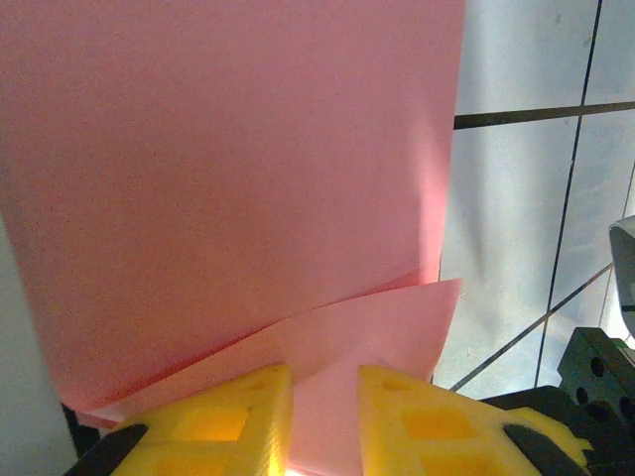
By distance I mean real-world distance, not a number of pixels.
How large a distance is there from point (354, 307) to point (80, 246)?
0.066 m

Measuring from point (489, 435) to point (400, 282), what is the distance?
0.056 meters

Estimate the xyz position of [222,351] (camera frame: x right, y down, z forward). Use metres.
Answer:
(-0.019, 0.023, 0.081)

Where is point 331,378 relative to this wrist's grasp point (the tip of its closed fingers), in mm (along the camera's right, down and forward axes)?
(3, 3, 11)

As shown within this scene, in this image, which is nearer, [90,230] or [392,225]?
[90,230]

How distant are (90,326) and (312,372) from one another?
5.4cm

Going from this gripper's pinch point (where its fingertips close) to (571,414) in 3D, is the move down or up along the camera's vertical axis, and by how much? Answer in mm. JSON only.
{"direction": "down", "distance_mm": 19}

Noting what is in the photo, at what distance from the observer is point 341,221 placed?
94 millimetres

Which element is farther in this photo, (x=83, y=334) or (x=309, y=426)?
(x=309, y=426)

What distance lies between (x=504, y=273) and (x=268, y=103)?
12.5cm

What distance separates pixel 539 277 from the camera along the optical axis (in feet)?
0.596

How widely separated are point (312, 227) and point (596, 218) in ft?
0.660

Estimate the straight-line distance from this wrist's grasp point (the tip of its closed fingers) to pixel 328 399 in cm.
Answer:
1.6

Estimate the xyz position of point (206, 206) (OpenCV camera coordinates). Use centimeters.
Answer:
(-2.0, -0.6, 7.2)

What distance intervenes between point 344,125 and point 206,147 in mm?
33

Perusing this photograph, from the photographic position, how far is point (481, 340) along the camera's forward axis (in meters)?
0.158

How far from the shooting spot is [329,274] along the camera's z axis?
0.096 meters

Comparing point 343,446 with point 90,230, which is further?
point 343,446

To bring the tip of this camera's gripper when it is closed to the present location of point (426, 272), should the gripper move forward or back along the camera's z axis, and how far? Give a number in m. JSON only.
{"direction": "forward", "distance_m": 0.027}

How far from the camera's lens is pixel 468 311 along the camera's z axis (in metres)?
0.146

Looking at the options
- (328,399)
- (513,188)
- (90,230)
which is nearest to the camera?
(90,230)

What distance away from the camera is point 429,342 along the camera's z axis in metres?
0.129

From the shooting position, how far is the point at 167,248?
0.227 ft

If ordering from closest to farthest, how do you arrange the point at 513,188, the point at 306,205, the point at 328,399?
the point at 306,205, the point at 328,399, the point at 513,188

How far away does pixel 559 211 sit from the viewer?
17.9cm

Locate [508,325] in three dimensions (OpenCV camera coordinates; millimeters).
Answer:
(85, 38, 172)

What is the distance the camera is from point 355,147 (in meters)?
0.091
